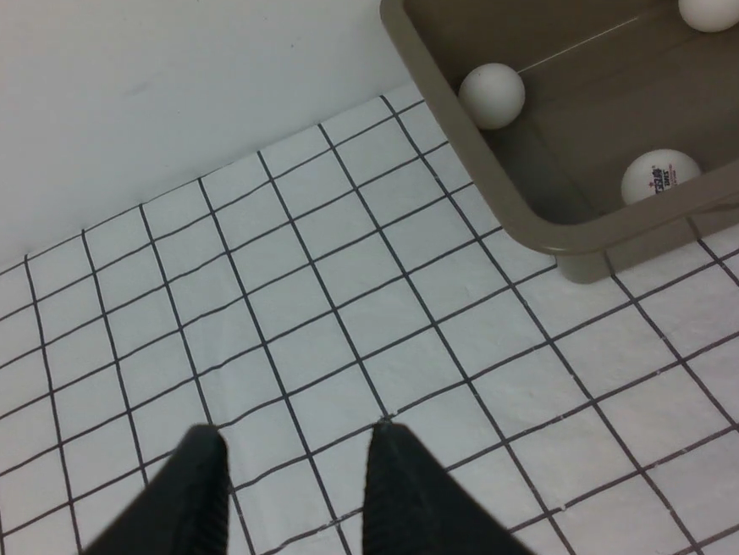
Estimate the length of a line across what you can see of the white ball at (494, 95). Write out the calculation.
Physical size ≈ 4.0 cm
Opposite edges: (475, 69), (512, 120)
Apparent size = √((512 - 475)² + (120 - 69)²) = 63 px
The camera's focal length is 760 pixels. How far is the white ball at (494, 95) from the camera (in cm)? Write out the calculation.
Depth = focal length × physical size / apparent size = 760 × 4.0 / 63 = 48.3 cm
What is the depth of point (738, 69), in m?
0.462
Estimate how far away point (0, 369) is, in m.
0.524
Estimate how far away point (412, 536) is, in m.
0.087
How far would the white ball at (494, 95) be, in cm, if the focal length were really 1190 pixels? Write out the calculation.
Depth = focal length × physical size / apparent size = 1190 × 4.0 / 63 = 75.6 cm
